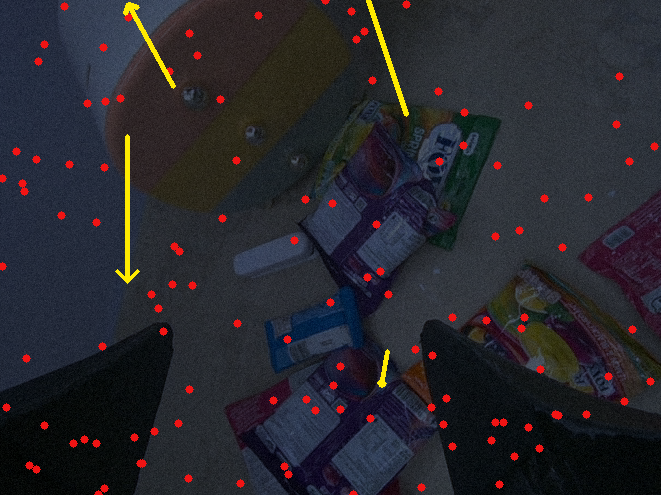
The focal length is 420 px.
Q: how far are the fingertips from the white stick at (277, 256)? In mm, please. 333 mm.
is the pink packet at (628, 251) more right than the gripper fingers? Yes.
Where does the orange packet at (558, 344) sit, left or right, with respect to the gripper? Right.
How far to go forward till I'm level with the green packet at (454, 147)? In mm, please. 285 mm.
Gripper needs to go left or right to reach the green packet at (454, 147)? Right.
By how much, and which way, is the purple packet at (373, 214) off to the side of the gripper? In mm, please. Right: 64 mm.
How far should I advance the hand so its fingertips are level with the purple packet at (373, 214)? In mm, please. 232 mm.
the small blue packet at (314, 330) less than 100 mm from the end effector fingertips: No.
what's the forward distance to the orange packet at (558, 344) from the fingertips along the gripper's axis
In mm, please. 97 mm.
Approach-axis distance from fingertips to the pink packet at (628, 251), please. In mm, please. 155 mm.
